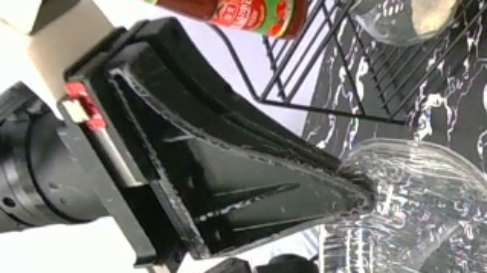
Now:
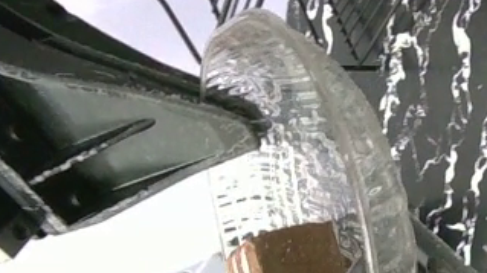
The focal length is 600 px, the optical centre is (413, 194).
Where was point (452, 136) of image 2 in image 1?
hidden
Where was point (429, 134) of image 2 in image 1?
hidden
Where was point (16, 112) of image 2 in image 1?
moved
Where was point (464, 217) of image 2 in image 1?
hidden
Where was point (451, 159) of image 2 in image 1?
hidden
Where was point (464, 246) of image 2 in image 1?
out of view
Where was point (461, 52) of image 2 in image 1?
out of view
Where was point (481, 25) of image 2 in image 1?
out of view
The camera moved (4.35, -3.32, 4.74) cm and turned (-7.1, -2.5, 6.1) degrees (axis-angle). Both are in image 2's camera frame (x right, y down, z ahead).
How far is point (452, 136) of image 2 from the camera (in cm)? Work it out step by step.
In image 1: hidden, so can't triangulate
Estimated depth ≈ 51.6 cm
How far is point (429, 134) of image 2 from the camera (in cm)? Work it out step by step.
In image 1: hidden, so can't triangulate
Estimated depth ≈ 54.2 cm
